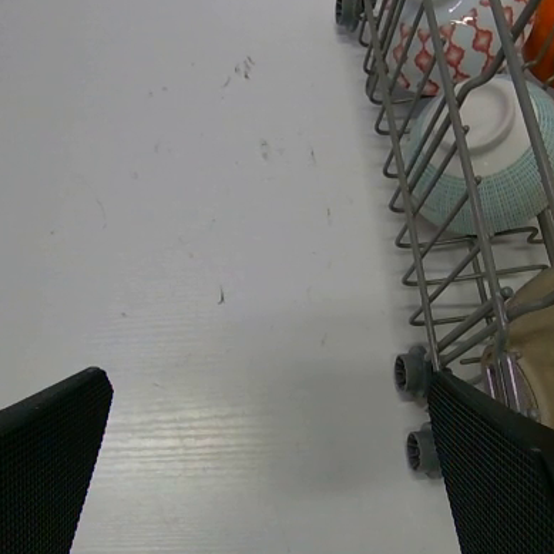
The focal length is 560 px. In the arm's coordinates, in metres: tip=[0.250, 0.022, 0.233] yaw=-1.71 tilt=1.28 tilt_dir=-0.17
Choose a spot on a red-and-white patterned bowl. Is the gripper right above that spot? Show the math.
Red-and-white patterned bowl: at (463, 12)
Where the gripper would land: (244, 477)
Gap right in the picture ≈ 0.131 m
Gap up in the picture ≈ 0.292 m
Picture right, in the arm's axes = (cos(yaw), sin(yaw)) = (cos(-1.71), sin(-1.71)) = (-0.139, -0.990)
Picture up, in the arm's axes = (-sin(yaw), cos(yaw)) = (0.990, -0.139)
Move = gap right × picture right + gap up × picture up = 0.131 × (-0.139, -0.990) + 0.292 × (0.990, -0.139) = (0.271, -0.170) m
Target = tip + move = (0.250, 0.022) + (0.271, -0.170) = (0.521, -0.148) m
Distance to move = √(0.271² + (-0.170)²) = 0.320 m
Lined up (within 0.02 m)? 0.320 ≥ 0.02, so no
